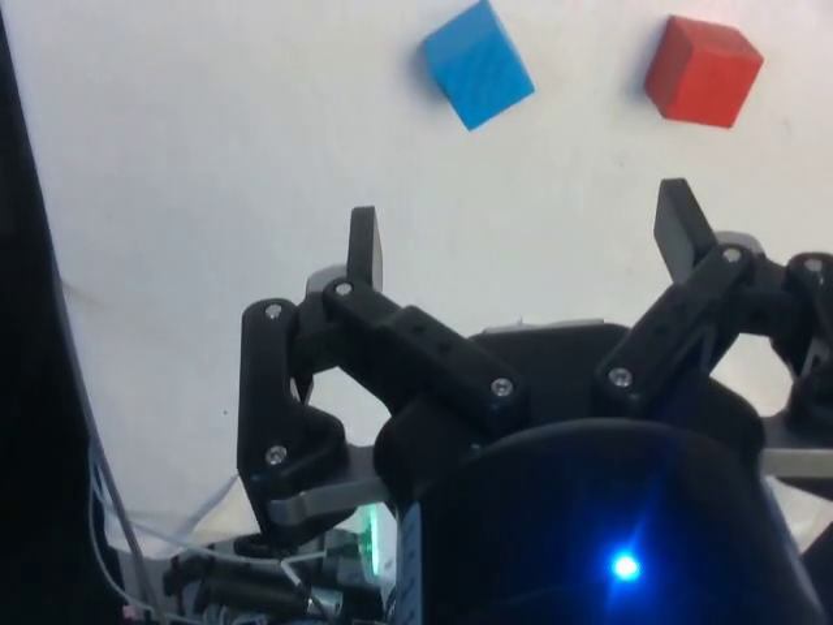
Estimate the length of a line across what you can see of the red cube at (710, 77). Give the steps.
Actual span: about 6.7 cm
Edge pixels: (654, 55), (748, 92)
Span in pixels = sqrt((748 - 654)^2 + (92 - 55)^2) = 101 px
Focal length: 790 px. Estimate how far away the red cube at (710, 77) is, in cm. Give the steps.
Depth = focal length * actual span / span in pixels = 790 * 6.7 / 101 = 52.4 cm
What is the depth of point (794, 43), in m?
0.544
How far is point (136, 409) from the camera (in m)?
0.732
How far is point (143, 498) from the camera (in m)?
0.816
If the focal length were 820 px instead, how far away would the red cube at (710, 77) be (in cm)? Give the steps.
Depth = focal length * actual span / span in pixels = 820 * 6.7 / 101 = 54.4 cm
